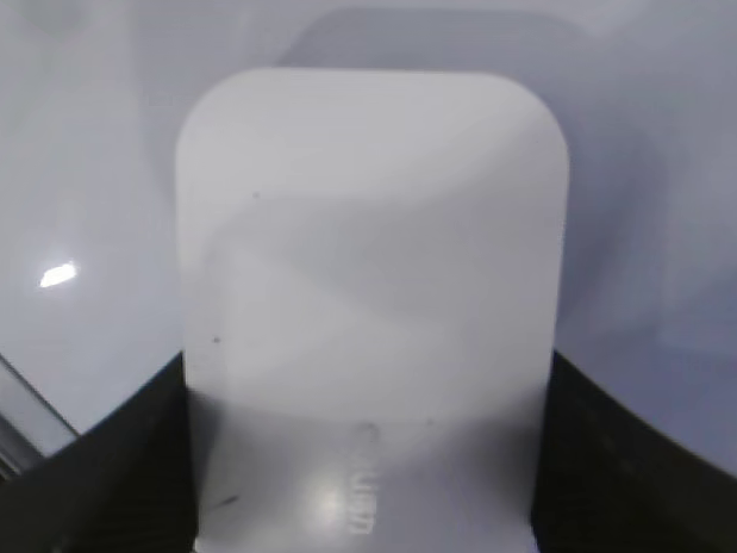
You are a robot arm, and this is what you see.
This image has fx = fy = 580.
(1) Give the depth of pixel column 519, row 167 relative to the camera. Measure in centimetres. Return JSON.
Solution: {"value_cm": 8.8}
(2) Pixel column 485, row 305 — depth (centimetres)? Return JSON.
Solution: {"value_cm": 9.3}
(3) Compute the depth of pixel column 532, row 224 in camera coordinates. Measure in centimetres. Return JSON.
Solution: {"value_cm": 9.0}
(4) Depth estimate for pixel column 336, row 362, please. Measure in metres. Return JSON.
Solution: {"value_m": 0.094}
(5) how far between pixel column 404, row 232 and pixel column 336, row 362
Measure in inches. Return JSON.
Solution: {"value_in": 0.9}
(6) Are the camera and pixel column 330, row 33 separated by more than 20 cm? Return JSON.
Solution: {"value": false}
